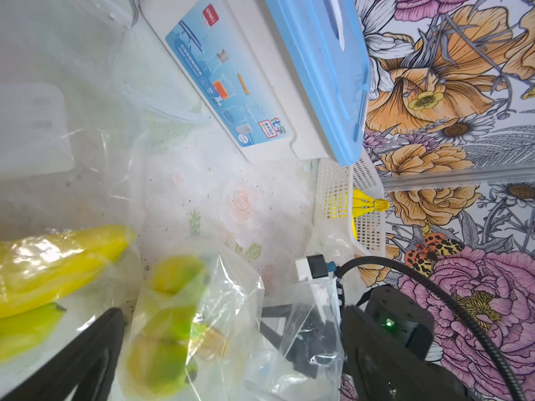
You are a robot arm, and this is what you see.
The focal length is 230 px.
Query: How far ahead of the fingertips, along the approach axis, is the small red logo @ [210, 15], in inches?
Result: 9.3
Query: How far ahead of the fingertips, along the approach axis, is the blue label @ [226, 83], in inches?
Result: 10.5
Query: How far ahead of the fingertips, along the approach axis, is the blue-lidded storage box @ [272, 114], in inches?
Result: 10.0
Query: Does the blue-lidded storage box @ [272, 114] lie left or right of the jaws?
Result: right
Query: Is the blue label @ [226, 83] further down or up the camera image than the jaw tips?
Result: up
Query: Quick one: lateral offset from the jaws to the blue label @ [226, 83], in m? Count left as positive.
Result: 0.011
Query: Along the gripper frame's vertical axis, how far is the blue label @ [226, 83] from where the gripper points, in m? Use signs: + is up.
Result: 0.076
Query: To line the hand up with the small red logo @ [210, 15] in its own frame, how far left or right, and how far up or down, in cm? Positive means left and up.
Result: [2.7, 13.9]
